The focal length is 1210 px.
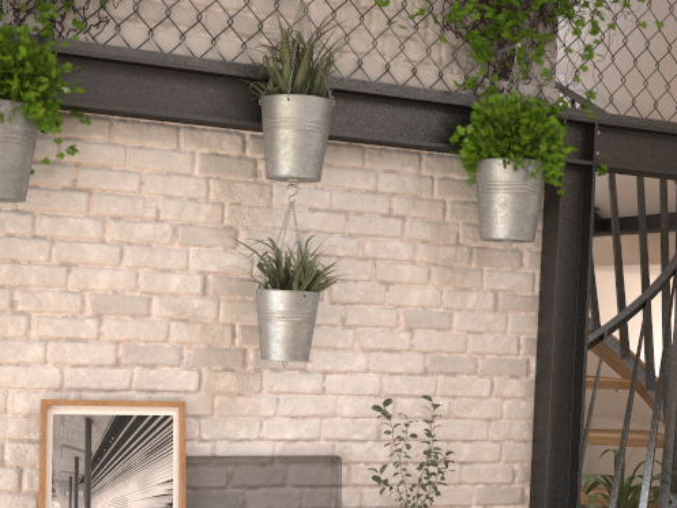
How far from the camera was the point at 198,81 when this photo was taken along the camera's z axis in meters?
3.55

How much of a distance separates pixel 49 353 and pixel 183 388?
0.40 m

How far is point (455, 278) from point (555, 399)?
54cm

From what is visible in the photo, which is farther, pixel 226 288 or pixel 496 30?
pixel 496 30

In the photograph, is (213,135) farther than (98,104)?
Yes

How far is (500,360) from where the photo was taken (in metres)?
3.98

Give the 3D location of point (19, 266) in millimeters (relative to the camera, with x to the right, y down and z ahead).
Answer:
(-886, 35, 3369)

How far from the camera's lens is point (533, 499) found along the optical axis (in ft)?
13.1

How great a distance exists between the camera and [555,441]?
401cm

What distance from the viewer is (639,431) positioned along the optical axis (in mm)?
5557

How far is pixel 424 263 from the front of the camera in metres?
3.88

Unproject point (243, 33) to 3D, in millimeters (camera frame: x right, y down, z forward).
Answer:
(-285, -660, 3651)

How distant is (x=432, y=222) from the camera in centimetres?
389

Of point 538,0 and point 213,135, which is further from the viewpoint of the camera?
point 538,0

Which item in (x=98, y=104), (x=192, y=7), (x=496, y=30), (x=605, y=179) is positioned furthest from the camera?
(x=605, y=179)

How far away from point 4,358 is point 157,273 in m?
0.49

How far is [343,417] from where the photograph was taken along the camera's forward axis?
148 inches

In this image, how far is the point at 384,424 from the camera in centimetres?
381

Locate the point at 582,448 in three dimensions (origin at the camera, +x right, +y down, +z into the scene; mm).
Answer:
(812, 648, 3984)

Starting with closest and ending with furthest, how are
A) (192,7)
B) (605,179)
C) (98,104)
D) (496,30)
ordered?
(98,104) < (192,7) < (496,30) < (605,179)

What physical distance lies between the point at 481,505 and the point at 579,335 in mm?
657

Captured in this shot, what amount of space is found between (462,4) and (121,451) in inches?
70.0

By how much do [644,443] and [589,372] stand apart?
12.8ft
